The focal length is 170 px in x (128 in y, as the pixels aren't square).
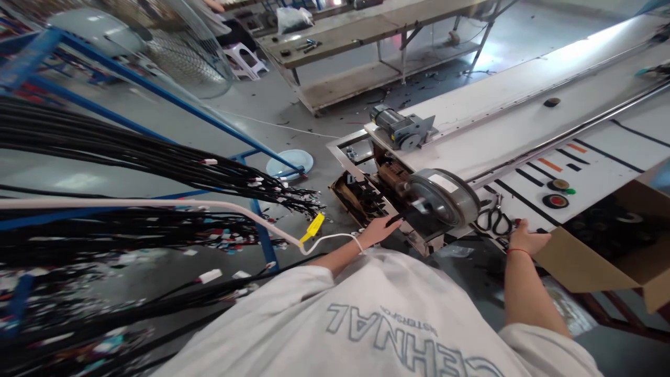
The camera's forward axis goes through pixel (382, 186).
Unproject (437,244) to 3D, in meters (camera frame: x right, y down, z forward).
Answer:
(0.167, 0.234, 0.505)

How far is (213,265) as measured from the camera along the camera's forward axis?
153.0cm

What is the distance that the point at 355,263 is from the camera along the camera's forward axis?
16.41 inches

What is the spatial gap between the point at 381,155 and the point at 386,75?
1.89m

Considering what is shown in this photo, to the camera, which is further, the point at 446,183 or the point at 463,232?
the point at 463,232

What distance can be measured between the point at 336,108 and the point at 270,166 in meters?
1.18

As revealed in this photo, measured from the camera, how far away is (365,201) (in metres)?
1.12

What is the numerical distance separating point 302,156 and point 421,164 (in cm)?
155.8

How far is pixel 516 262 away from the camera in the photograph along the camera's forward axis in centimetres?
39.3

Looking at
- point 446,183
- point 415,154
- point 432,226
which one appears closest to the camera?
point 446,183

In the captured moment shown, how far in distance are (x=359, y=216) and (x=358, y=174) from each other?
474 millimetres

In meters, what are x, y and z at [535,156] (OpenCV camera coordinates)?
(0.562, -0.148, 0.609)

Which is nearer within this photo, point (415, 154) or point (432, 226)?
point (415, 154)

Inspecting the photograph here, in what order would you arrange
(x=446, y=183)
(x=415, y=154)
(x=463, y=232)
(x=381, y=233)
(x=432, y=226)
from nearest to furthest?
(x=446, y=183) < (x=381, y=233) < (x=463, y=232) < (x=415, y=154) < (x=432, y=226)

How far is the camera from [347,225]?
136.7 cm

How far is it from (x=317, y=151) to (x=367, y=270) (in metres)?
1.75

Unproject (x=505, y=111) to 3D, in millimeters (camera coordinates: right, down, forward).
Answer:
(520, -420, 700)

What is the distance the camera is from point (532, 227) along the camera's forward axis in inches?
19.91

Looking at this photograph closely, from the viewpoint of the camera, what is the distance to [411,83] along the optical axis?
6.829 feet

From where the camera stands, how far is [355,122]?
1942 millimetres

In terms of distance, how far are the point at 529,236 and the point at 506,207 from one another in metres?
0.12

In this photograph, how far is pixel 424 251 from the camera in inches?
19.62
